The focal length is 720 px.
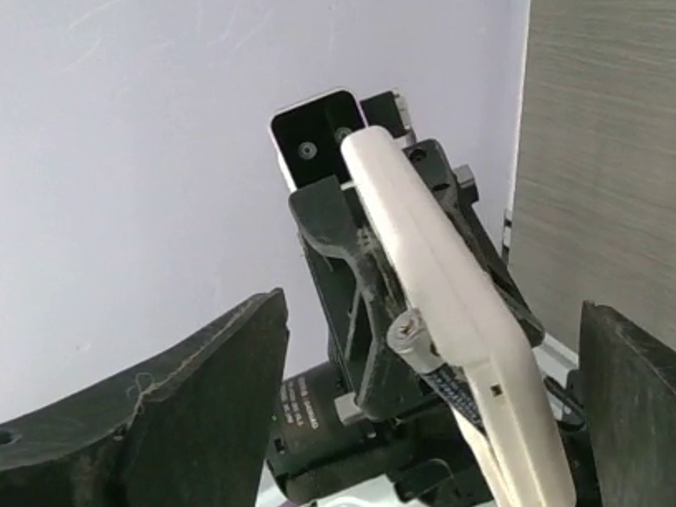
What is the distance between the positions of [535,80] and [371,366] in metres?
0.514

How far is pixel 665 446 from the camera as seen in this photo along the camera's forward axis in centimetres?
8.8

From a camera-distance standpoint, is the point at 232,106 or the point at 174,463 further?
the point at 232,106

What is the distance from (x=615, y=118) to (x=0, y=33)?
496mm

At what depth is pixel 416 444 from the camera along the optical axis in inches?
14.37

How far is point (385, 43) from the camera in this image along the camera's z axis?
0.702 metres

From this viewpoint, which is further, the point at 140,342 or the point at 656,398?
the point at 140,342

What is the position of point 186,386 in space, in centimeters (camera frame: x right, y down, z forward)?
(-2.0, 1.8, 9.9)

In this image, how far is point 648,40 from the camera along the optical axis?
51.2cm

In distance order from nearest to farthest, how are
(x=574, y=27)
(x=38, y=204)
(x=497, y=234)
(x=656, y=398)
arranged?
1. (x=656, y=398)
2. (x=574, y=27)
3. (x=38, y=204)
4. (x=497, y=234)

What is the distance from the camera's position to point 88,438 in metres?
0.080

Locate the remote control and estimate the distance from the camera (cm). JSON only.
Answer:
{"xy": [468, 315], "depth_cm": 13.5}

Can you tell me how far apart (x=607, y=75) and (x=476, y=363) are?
506mm

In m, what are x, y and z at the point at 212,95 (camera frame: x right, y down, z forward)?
(-0.111, -0.144, 0.670)

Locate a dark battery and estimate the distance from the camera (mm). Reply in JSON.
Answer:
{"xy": [415, 335], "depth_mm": 144}

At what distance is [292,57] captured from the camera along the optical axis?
680 mm

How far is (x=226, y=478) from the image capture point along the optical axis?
0.376ft

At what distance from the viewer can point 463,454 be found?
14.52 inches

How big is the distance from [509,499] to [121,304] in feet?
1.991
